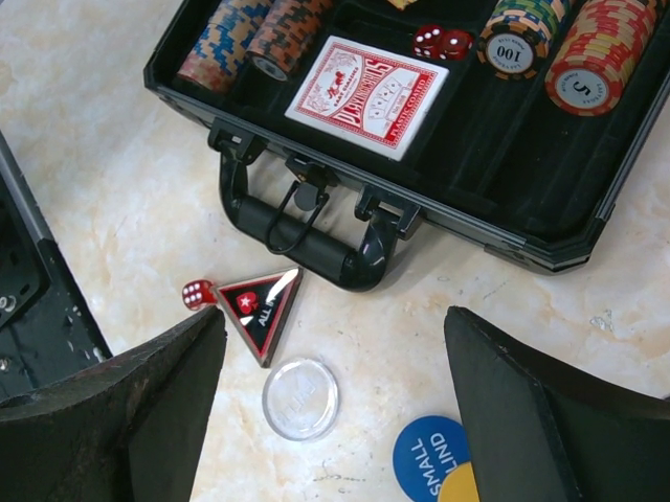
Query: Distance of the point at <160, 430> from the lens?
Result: About 97 millimeters.
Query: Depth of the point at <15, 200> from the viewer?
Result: That's 429 millimeters.
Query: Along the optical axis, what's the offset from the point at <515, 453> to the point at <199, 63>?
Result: Estimated 231 millimeters.
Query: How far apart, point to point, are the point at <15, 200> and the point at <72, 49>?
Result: Straight line: 161 millimeters.
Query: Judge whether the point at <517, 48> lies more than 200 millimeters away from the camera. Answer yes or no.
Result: yes
